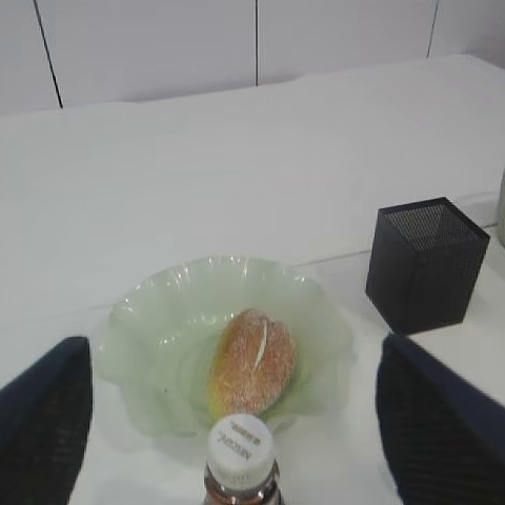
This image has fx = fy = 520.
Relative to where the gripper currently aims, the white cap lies 0 cm right and 11 cm down.
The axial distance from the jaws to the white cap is 8 cm.
